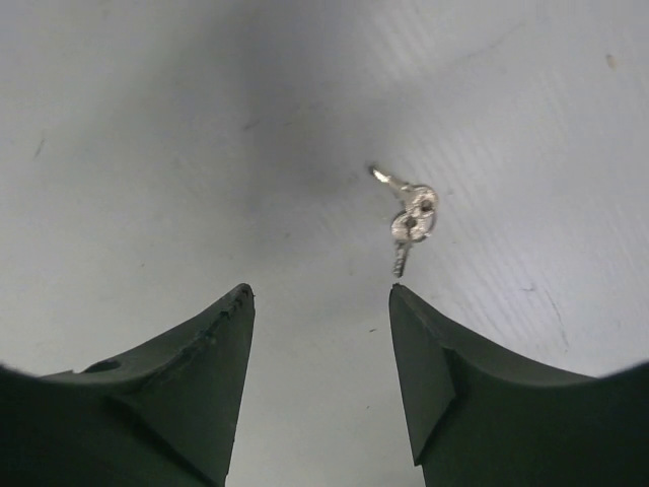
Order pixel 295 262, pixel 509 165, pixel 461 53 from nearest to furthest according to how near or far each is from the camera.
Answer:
pixel 461 53
pixel 509 165
pixel 295 262

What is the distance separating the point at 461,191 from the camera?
0.171 metres

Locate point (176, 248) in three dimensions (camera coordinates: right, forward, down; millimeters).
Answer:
(-71, 187, 1)

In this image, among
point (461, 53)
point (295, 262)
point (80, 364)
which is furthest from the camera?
point (80, 364)

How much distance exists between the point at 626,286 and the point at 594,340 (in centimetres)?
3.5

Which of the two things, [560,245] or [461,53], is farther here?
[560,245]

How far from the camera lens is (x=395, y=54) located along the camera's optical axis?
145 millimetres

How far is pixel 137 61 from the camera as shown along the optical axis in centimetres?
14.8

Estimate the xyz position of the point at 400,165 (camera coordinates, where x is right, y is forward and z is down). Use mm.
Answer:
(31, 166, -34)

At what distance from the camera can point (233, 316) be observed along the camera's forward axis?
0.114m

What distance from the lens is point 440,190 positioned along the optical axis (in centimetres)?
17.1

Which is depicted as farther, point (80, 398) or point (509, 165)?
point (509, 165)

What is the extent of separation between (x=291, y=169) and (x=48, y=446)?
13.7 centimetres

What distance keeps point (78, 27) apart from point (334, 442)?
0.840 feet

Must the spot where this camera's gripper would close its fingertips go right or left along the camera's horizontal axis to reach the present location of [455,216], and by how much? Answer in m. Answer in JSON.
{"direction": "right", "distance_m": 0.060}

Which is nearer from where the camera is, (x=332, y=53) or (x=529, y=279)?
(x=332, y=53)

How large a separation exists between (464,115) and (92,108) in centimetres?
14.8

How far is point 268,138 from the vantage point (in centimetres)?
16.1

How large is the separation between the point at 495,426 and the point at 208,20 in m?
0.152

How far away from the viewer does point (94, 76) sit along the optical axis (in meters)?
0.151

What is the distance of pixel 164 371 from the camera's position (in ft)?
0.227

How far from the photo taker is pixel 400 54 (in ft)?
0.477

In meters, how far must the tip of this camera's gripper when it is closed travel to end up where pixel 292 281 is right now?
0.048

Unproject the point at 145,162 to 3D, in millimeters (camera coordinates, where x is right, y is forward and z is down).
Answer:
(-77, 167, -36)

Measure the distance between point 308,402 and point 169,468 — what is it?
0.568ft

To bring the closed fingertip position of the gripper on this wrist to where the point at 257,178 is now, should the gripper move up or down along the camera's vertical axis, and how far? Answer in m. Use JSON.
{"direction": "up", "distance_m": 0.047}

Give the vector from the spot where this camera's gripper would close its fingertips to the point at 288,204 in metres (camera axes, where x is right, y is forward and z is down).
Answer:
(-0.015, 0.026, -0.036)
